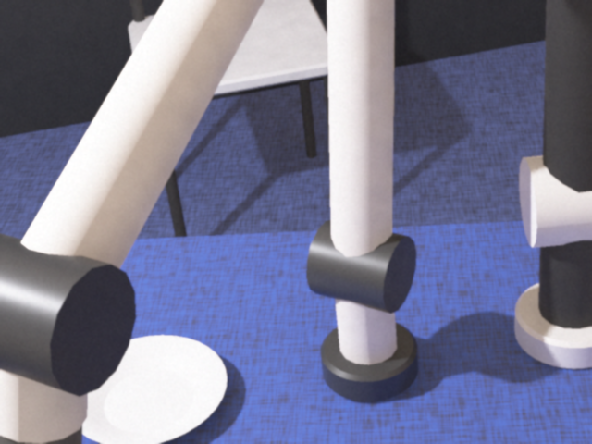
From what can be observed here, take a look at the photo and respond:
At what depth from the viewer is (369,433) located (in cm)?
111.8

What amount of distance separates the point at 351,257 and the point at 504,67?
94.51 inches

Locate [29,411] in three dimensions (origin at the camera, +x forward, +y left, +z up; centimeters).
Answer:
(65.4, 15.1, -10.7)

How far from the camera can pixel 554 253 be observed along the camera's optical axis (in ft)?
3.677

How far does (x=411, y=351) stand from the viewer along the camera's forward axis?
3.801 ft

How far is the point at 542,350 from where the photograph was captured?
3.816ft

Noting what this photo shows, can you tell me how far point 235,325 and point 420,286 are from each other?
0.699 feet

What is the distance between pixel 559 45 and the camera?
1.000 metres

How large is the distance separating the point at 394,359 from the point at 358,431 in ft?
0.269

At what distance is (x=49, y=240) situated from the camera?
2.132 ft

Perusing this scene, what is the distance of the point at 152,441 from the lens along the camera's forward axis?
1.109 m

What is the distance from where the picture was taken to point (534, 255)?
4.354ft

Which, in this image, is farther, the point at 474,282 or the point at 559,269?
the point at 474,282

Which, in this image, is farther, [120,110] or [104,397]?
[104,397]

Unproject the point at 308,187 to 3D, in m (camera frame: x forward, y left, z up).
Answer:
(2.930, -0.032, 0.088)

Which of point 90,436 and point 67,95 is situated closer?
point 90,436

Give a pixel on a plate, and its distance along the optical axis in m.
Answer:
(156, 392), 1.191 m

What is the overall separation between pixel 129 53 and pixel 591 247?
2321 mm
